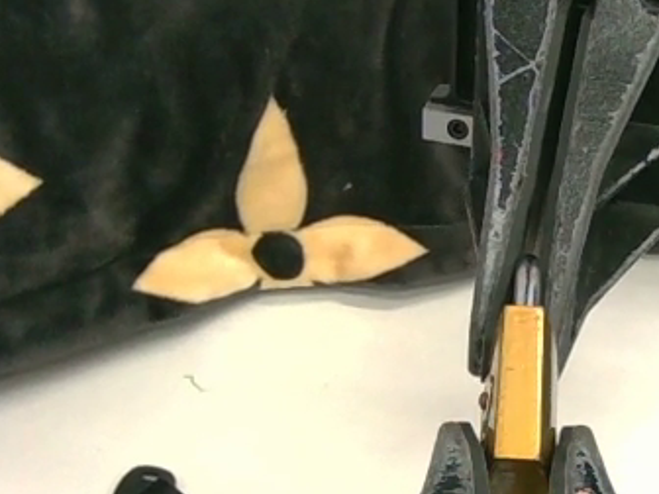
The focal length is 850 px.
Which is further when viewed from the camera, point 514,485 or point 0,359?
point 0,359

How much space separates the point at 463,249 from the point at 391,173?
62 mm

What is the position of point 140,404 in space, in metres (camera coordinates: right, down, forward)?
(-0.097, 0.085, 0.479)

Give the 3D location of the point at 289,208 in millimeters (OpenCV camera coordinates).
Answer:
(-20, -21, 501)

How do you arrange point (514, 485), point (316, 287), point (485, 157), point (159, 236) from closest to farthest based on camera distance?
point (514, 485) < point (485, 157) < point (159, 236) < point (316, 287)

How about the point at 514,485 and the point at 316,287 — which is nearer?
the point at 514,485

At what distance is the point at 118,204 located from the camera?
1.554ft

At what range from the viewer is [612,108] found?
16.0 centimetres

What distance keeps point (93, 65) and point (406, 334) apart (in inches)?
8.21

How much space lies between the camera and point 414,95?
18.78 inches

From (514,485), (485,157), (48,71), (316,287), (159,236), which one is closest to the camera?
(514,485)

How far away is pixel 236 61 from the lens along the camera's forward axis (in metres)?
0.467

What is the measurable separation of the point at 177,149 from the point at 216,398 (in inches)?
5.17

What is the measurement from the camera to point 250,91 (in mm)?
470

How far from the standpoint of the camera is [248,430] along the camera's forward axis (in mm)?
454

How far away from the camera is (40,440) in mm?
469

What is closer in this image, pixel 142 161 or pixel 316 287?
pixel 142 161

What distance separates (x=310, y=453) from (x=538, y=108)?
0.306 meters

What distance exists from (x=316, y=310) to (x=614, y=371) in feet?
0.591

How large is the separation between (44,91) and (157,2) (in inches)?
2.72

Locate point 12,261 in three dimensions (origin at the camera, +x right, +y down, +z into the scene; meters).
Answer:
(-0.148, 0.009, 0.459)

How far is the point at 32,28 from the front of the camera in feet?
1.482

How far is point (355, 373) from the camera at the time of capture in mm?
475
